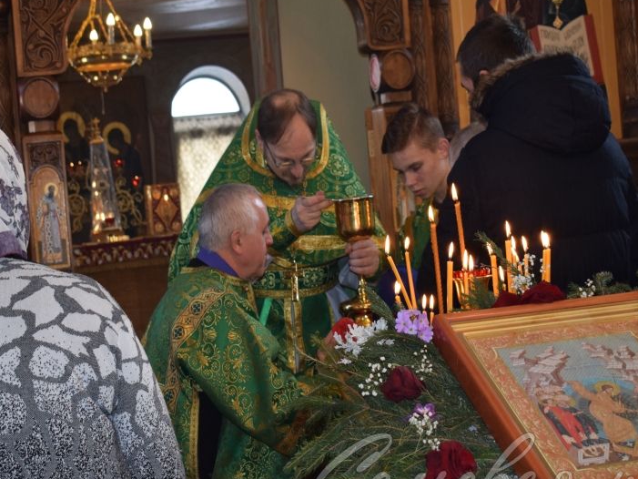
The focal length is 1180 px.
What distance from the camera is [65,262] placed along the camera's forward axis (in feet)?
19.8

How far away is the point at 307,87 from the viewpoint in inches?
339

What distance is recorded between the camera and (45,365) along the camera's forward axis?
195 cm

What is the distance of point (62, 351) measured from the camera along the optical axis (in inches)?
77.1

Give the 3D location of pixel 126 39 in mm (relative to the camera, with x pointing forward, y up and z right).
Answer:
(11494, 1965, -1898)

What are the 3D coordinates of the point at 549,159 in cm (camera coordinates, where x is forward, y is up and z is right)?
(284, 19, 55)

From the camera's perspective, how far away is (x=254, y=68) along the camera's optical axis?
928 centimetres

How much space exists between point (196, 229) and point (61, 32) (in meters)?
2.43

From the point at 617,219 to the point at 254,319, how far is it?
3.11 feet

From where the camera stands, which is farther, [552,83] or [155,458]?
[552,83]

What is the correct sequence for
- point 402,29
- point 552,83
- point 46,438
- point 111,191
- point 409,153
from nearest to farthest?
1. point 46,438
2. point 552,83
3. point 409,153
4. point 402,29
5. point 111,191

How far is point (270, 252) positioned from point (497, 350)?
2062 millimetres

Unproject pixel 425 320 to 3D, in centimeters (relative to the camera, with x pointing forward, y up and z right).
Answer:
(215, -15, 19)

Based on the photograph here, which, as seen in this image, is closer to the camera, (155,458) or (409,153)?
(155,458)

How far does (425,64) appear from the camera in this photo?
690 cm

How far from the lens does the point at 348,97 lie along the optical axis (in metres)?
8.17

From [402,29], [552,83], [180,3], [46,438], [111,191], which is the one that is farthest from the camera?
[180,3]

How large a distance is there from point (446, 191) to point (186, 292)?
102 centimetres

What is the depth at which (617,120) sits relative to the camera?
24.3 ft

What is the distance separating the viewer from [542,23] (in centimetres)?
721

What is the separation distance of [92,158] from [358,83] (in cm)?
511

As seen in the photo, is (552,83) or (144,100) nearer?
(552,83)

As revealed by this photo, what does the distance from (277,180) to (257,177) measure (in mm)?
74
